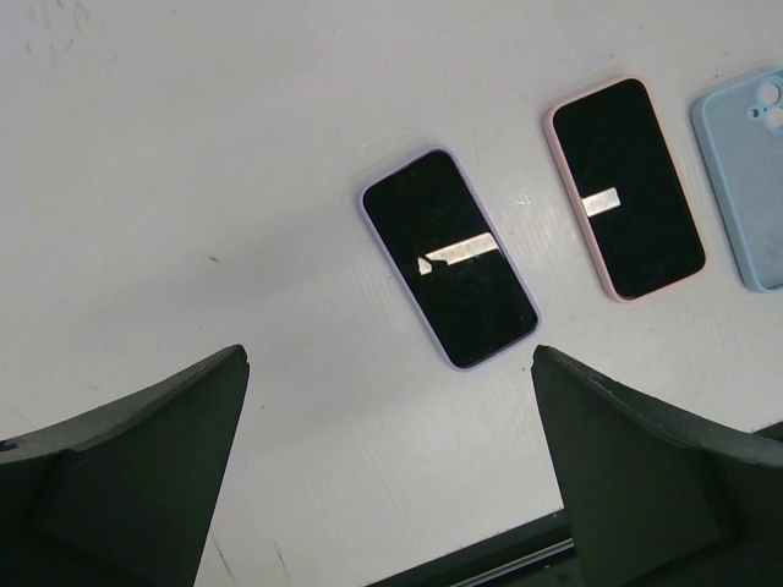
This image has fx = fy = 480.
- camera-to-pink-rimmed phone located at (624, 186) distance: 33.3 centimeters
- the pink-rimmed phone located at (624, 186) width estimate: 7.5 centimeters
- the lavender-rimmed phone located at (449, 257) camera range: 33.5 centimeters
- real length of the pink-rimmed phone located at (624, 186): 14.5 centimeters
